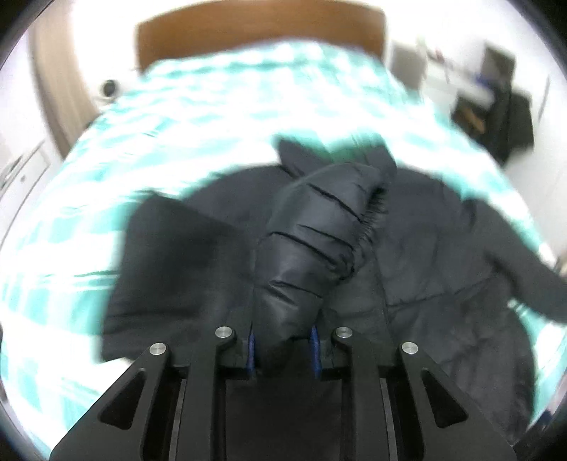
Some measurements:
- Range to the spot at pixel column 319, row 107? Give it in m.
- about 0.582m
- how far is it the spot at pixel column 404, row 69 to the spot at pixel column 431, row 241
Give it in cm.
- about 170.1cm
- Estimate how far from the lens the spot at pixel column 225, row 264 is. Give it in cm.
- about 19.6cm
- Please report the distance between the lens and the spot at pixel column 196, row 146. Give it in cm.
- about 42.5cm
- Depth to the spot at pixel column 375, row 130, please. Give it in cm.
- about 48.4cm
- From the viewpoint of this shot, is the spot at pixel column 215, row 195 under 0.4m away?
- yes
